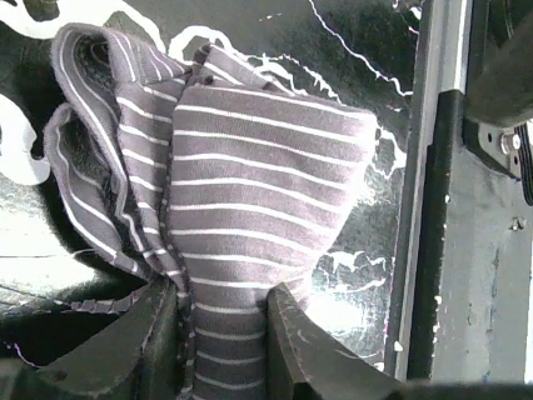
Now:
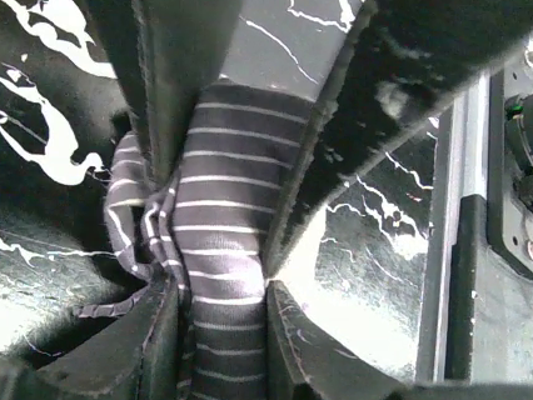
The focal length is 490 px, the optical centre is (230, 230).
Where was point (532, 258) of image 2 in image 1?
[504, 152]
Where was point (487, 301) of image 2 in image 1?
[458, 202]
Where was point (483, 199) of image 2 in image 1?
[462, 94]
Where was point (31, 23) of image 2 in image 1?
out of view
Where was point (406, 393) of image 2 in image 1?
on the gripper
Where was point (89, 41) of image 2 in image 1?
out of view
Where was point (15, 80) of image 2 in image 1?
out of view
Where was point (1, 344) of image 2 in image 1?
hidden
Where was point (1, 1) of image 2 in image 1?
out of view
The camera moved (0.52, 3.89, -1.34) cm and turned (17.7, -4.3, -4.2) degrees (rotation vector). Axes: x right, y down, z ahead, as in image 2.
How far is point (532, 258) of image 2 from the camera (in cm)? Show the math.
In image 1: (504, 152)
Lens distortion: small
Without the rotation = (504, 152) rotated by (-17.7, 4.3, 4.2) degrees = (556, 327)
Disparity in y = 327 − 258 = 69 px
Pixels from centre = 327 − 230 = 97 px
Depth = (focal length × move down − pixels from centre × move ahead) ÷ disparity = (490 × 3.89 − 97 × (-1.34)) ÷ 69 = (1906.1 − (-129.98)) ÷ 69 = 2036.08 ÷ 69 = 29.5 cm
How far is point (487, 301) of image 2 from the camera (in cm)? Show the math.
In image 1: (458, 202)
Lens distortion: small
Without the rotation = (458, 202) rotated by (-17.7, 4.3, 4.2) degrees = (510, 378)
Disparity in y = 378 − 301 = 77 px
Pixels from centre = 378 − 230 = 148 px
Depth = (focal length × move down − pixels from centre × move ahead) ÷ disparity = (490 × 3.89 − 148 × (-1.34)) ÷ 77 = (1906.1 − (-198.32)) ÷ 77 = 2104.42 ÷ 77 = 27.3 cm
